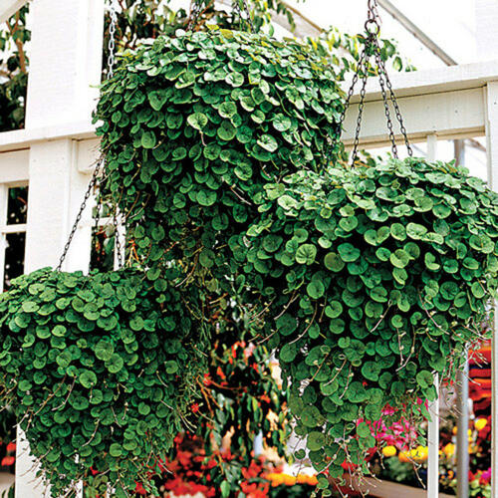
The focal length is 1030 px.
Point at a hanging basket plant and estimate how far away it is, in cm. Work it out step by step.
Pixel: (373, 293)
Edges: (322, 484), (414, 161)
Size in the image = √((414 − 322)² + (484 − 161)²) = 336 px
True size ≈ 62.0 cm
Depth = focal length × true size / size in the image = 1030 × 62.0 / 336 = 190.1 cm
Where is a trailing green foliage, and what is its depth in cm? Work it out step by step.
Pixel: (209, 140)
Edges: (137, 254), (275, 41)
Size in the image = √((275 − 137)² + (254 − 41)²) = 254 px
True size ≈ 51.0 cm
Depth = focal length × true size / size in the image = 1030 × 51.0 / 254 = 206.8 cm
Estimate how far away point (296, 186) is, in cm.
200.0
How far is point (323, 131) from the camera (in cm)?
214.8
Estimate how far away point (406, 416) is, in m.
1.97
